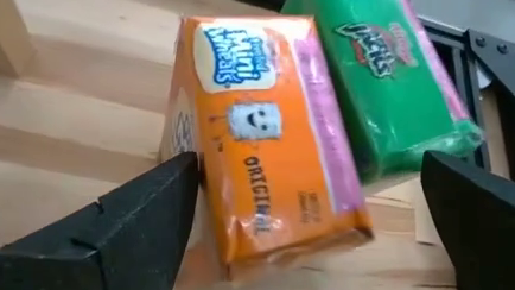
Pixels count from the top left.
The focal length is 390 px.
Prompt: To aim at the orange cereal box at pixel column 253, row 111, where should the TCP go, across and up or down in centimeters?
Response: left: 1.7, up: 1.6

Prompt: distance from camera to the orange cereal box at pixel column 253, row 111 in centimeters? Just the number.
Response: 10.6

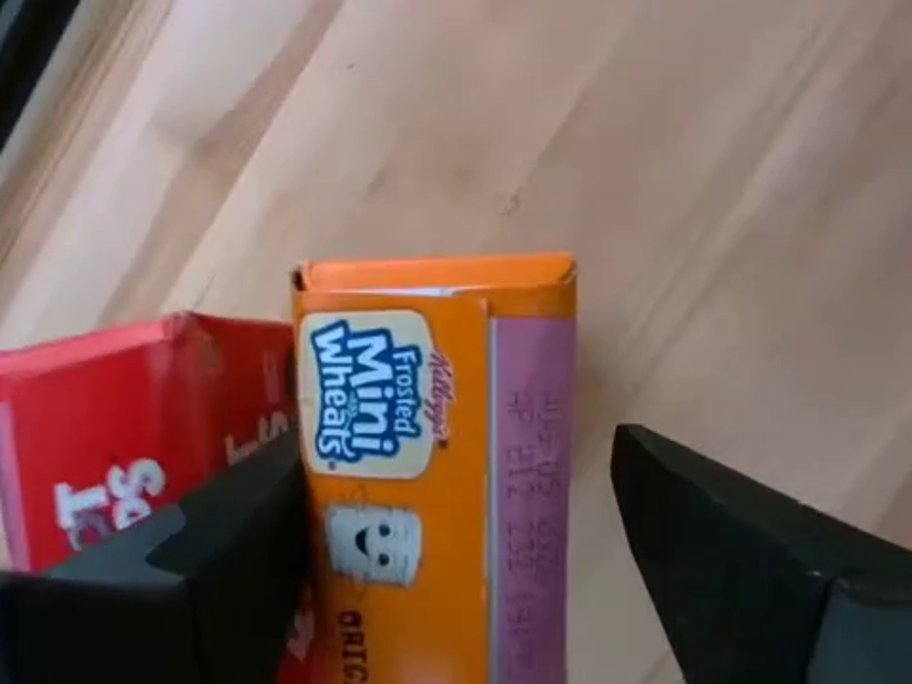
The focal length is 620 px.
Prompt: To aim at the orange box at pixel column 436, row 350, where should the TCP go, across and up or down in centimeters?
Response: left: 0.8, up: 2.9

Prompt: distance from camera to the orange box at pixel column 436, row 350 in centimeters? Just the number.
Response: 7.5

